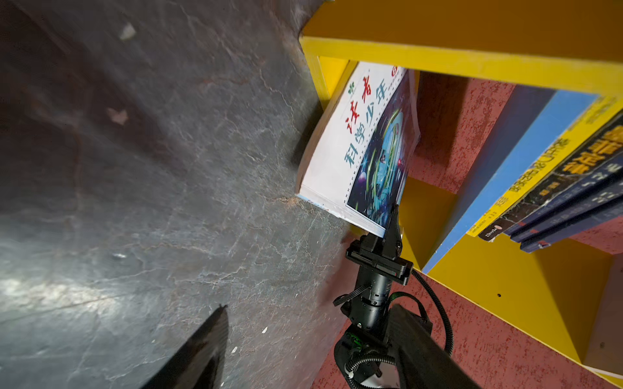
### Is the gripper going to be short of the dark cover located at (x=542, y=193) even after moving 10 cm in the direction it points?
No

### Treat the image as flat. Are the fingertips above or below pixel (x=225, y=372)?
Above

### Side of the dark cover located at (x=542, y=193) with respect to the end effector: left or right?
Right

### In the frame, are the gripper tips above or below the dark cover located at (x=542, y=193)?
Below

